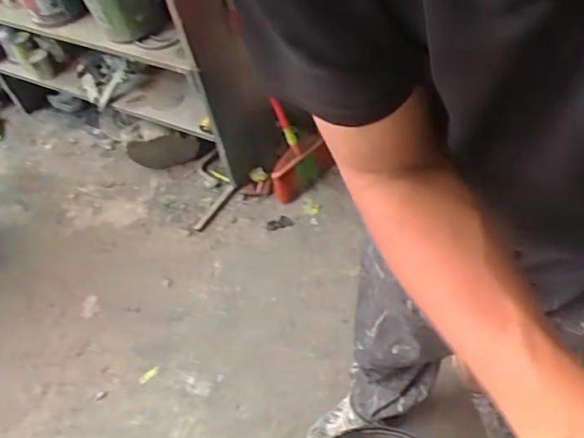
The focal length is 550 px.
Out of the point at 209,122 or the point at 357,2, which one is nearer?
the point at 357,2

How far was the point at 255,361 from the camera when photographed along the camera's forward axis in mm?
1457

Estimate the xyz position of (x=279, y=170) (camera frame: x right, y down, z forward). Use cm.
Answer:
(-3.4, -14.1, 161.0)

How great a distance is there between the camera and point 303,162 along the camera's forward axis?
1634mm

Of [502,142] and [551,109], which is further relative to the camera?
[502,142]

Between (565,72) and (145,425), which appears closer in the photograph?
(565,72)

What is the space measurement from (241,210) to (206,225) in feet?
0.367

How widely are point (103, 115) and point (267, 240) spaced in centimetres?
66.4

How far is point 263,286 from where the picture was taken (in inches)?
61.51

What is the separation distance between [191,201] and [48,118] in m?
0.519

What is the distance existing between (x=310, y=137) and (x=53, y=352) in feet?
2.932

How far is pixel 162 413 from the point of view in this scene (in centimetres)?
138.1

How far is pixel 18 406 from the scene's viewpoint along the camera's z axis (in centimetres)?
139.1

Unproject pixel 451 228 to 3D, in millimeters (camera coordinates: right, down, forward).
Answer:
(108, 6, 366)

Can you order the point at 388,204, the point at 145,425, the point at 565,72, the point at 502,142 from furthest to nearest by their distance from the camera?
the point at 145,425 > the point at 388,204 > the point at 502,142 > the point at 565,72

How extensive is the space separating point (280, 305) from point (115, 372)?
1.483 ft

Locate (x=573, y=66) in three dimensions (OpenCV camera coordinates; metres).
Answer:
(0.135, -0.073, 0.251)

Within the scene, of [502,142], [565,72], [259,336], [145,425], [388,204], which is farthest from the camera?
[259,336]

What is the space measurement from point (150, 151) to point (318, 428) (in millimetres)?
1009

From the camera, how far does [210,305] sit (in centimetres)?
154.9

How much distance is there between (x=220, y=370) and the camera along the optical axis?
145.3 cm

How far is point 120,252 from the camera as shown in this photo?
1.614 m

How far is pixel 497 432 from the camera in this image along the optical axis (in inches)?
46.90
